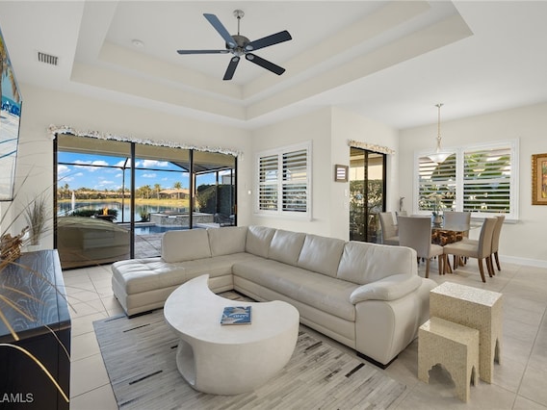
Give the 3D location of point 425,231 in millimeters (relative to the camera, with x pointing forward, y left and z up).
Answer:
(4124, -2274, -397)

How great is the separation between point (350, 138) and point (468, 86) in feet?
6.37

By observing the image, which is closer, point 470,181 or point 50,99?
point 50,99

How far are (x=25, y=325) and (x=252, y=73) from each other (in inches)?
186

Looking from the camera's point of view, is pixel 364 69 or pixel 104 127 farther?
pixel 104 127

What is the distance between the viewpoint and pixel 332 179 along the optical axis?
494 centimetres

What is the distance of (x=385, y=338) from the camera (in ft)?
6.60

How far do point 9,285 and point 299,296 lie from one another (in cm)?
210

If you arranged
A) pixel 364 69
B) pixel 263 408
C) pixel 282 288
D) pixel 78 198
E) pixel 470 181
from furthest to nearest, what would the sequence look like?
pixel 470 181, pixel 78 198, pixel 364 69, pixel 282 288, pixel 263 408

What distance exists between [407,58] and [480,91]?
1.94m

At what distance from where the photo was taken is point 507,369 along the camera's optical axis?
2.07m

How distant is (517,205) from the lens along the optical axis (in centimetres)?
512

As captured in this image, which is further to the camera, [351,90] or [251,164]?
[251,164]

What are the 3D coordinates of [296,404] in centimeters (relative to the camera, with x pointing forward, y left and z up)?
(171, -14, -124)

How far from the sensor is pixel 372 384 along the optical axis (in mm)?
1896

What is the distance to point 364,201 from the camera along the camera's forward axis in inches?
250

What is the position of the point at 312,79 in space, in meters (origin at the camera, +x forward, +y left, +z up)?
(4.46, -0.63, 2.03)

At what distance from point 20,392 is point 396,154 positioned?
23.6ft

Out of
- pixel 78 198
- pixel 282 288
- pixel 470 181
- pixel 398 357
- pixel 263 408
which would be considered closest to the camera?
pixel 263 408

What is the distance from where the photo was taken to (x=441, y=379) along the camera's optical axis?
1.95 m

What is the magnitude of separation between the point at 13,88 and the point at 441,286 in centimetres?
405

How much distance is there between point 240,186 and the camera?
21.4 ft

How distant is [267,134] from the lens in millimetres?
6247
